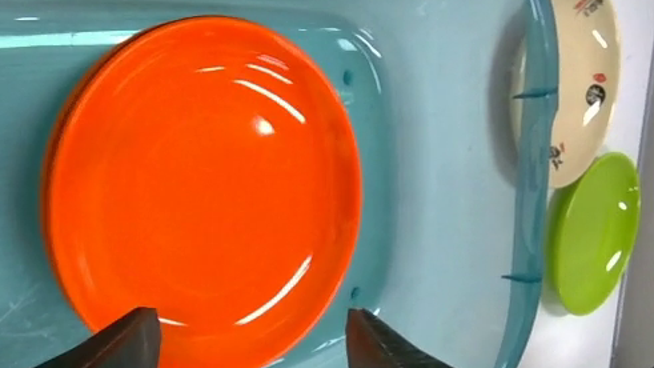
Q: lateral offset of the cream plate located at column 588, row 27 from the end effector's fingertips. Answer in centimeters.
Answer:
That's 25.4 cm to the right.
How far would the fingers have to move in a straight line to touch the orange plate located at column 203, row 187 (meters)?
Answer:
Around 0.093 m to the orange plate located at column 203, row 187.
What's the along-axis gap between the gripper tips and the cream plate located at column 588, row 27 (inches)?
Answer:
Around 12.3 in forward.
